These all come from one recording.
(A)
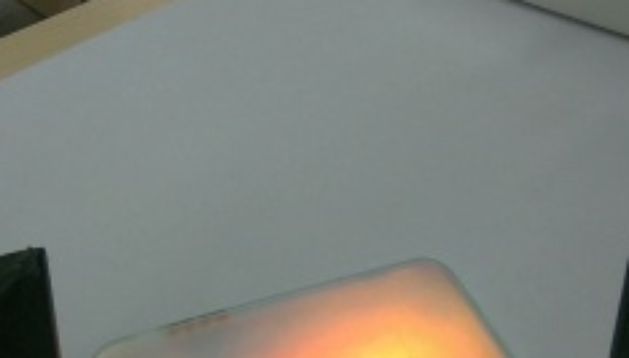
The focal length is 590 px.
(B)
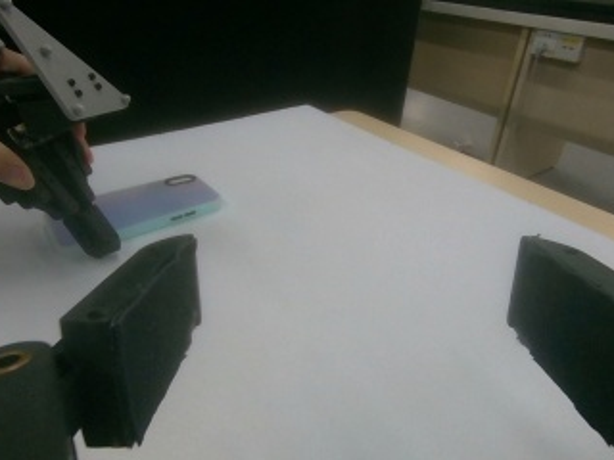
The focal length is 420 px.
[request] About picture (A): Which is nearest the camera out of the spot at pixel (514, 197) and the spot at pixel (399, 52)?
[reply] The spot at pixel (514, 197).
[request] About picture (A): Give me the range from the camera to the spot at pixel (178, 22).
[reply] Approximately 420 mm.
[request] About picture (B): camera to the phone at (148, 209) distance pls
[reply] Approximately 401 mm.
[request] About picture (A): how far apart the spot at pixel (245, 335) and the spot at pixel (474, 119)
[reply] Approximately 182 mm.
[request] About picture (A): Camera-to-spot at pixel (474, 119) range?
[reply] Approximately 330 mm.
